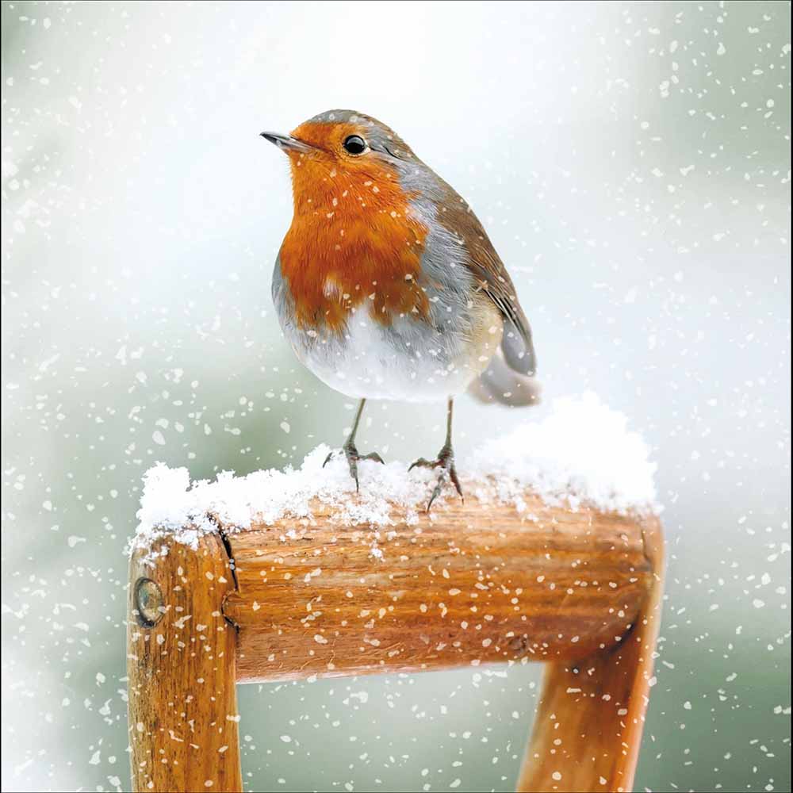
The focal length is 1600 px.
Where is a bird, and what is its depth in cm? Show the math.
Location: (394, 281)
Edges: (308, 122), (461, 496)
Apparent span = sqrt((461 - 308)**2 + (496 - 122)**2) = 404 px
Actual span ~ 11.1 cm
Depth = focal length * actual span / apparent span = 1600 * 11.1 / 404 = 44.0 cm
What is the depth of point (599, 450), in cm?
52.2
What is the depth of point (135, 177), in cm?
62.3
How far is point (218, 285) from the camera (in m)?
0.588
